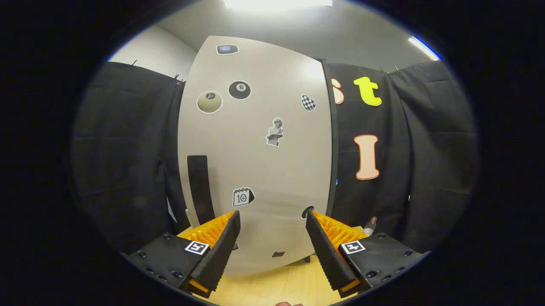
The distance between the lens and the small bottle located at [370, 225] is 472 mm.
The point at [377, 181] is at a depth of 664 mm.
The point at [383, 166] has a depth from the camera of 654 mm.
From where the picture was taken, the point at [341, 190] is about 713 mm away.
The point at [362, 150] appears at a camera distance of 685 mm.
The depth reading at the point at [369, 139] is 673 mm.
